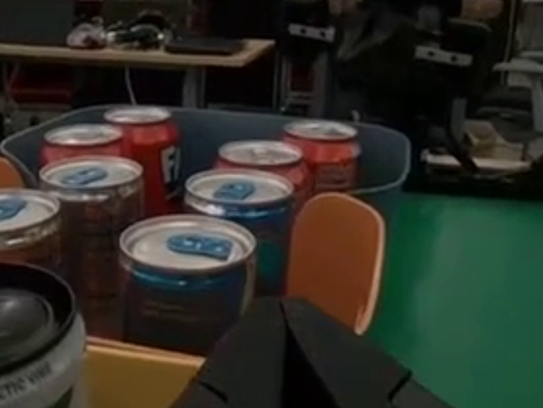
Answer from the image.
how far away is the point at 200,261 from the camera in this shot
229 mm
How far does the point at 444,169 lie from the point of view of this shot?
764 mm
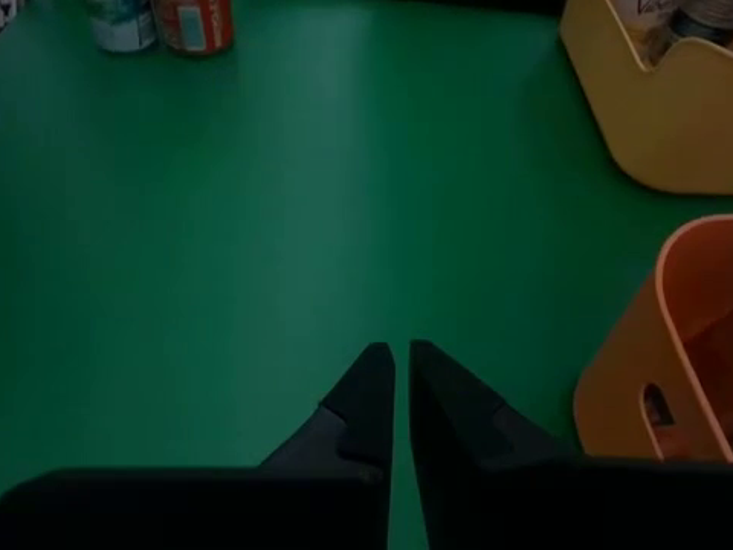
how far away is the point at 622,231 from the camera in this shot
367 mm
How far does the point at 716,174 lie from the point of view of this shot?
368 mm
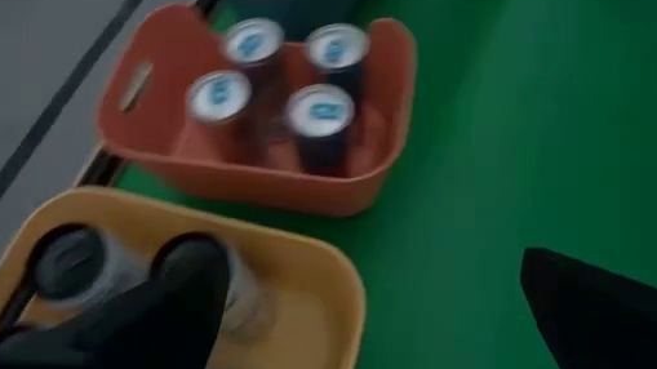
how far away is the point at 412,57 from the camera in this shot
397 mm
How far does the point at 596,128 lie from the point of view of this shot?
469 mm
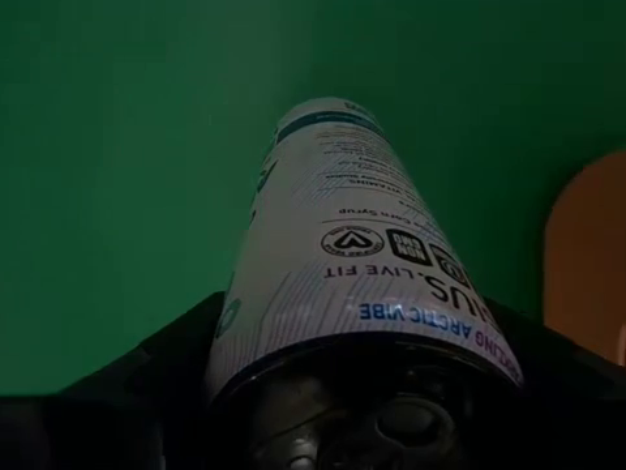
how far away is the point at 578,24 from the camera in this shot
200 mm
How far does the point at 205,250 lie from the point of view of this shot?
231 mm
